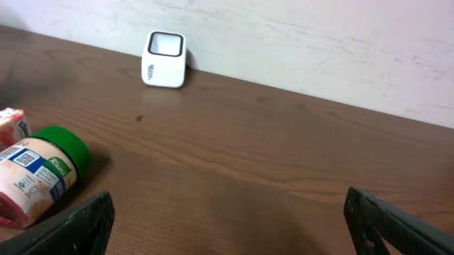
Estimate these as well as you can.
[request] Give me the fingertip distance to the jar. (in centimetres)
[reply] 20.2 cm
